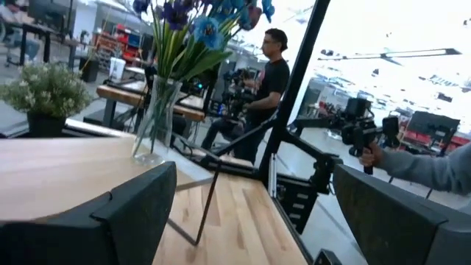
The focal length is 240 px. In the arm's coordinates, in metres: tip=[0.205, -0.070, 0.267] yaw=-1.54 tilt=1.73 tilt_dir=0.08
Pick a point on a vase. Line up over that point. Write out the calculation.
Vase: pixel (151, 147)
Where the gripper would land: below the image
Gap right in the image ≈ -0.130 m
Gap up in the image ≈ 0.289 m
Image right, in the arm's axes = (cos(yaw), sin(yaw)) = (cos(-1.54), sin(-1.54)) = (0.031, -1.000)
Image up, in the arm's axes = (-sin(yaw), cos(yaw)) = (1.000, 0.031)
Move = gap right * image right + gap up * image up = -0.130 * (0.031, -1.000) + 0.289 * (1.000, 0.031) = (0.285, 0.139) m
Goal = tip + move = (0.205, -0.070) + (0.285, 0.139) = (0.490, 0.069) m
Distance to move = sqrt(0.285^2 + 0.139^2) = 0.317 m
Lined up to begin with (within 0.02 m)? 0.317 >= 0.02, so no
